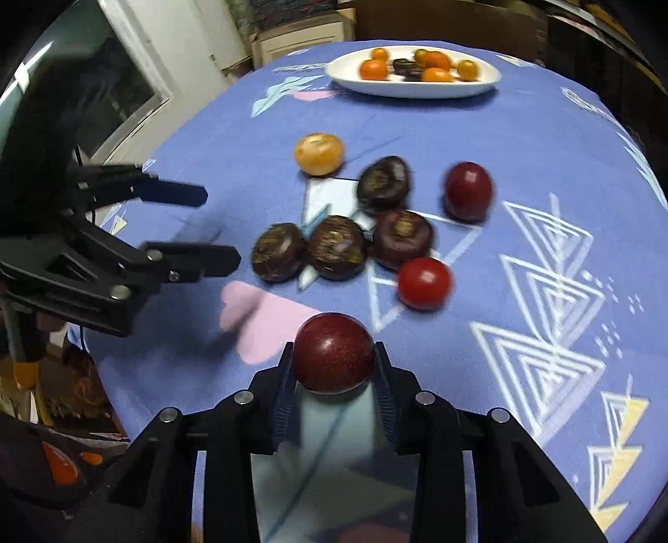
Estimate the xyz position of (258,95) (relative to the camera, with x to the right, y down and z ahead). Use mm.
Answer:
(-143, -349, 364)

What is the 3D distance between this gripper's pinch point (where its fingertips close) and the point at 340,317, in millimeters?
30

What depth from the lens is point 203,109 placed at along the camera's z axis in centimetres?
42.5

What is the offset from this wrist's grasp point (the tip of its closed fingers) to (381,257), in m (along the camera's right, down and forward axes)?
(0.026, -0.052, 0.019)

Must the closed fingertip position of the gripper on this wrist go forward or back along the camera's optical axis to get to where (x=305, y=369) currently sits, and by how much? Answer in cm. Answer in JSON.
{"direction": "back", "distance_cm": 3.1}

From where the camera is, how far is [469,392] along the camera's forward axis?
11.4 cm

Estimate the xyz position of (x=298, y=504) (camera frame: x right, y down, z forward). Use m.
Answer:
(-0.020, 0.117, 0.099)

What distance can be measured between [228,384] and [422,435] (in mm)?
126

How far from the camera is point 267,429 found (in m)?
0.063

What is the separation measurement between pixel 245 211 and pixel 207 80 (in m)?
1.425

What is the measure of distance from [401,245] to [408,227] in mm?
14

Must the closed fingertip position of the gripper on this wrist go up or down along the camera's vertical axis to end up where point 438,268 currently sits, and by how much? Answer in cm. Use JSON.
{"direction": "up", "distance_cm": 4.5}

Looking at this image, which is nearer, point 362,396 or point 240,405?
point 240,405

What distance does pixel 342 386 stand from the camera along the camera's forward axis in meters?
0.099

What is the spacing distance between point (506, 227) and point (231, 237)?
0.215 m

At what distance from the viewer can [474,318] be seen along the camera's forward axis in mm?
131

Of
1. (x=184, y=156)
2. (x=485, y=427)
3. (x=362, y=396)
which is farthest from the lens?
(x=184, y=156)

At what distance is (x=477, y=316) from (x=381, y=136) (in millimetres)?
188

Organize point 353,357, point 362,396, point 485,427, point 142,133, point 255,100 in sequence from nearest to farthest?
point 485,427, point 353,357, point 362,396, point 255,100, point 142,133

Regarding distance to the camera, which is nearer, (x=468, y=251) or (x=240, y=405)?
(x=240, y=405)

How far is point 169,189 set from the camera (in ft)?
0.488

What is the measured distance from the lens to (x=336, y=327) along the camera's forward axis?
10.3cm

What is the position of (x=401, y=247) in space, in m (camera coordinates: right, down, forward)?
(0.037, -0.021, 0.142)

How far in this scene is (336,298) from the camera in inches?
6.19

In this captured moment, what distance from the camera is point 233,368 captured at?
0.490 ft

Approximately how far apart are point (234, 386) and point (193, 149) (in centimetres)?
36.5
